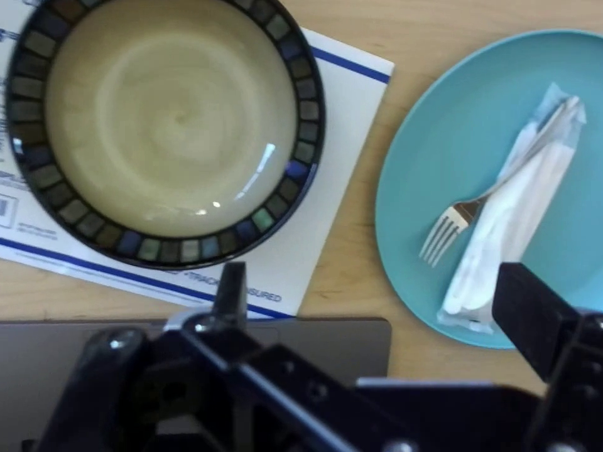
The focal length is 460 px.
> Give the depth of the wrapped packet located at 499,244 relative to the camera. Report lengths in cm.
37.8
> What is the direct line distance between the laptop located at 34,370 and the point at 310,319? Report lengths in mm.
235
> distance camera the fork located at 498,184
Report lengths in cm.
37.8
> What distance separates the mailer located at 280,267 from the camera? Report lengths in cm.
38.6
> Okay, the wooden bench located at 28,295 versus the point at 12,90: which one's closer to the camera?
point at 12,90
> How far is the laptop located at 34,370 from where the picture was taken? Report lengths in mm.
375
